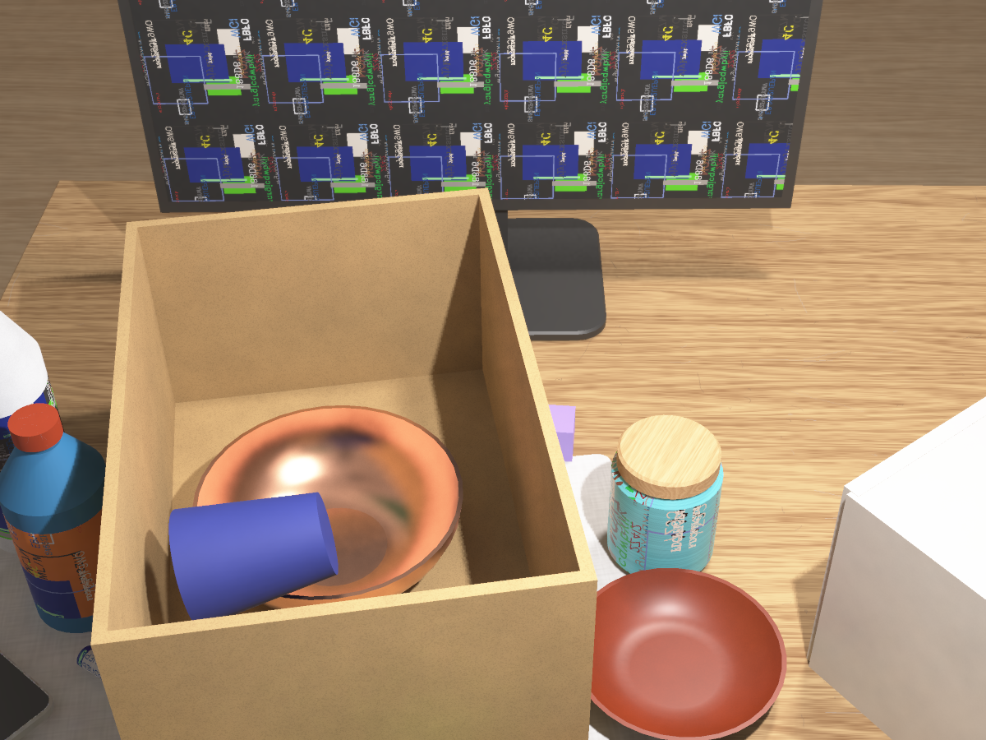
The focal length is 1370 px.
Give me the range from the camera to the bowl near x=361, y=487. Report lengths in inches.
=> 39.1 inches
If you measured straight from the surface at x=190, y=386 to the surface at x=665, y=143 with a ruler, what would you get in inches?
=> 16.7 inches
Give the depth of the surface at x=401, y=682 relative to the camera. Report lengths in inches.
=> 29.3 inches
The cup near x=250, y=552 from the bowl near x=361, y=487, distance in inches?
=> 7.6 inches
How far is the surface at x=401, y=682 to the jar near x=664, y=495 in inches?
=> 8.9 inches
